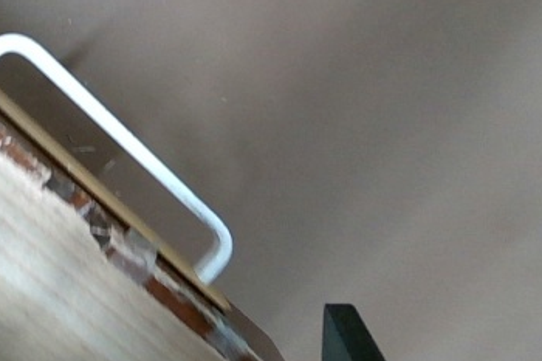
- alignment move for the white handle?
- Left by 0.121 metres / up by 0.077 metres.
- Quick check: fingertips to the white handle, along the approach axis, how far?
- 0.273 metres.
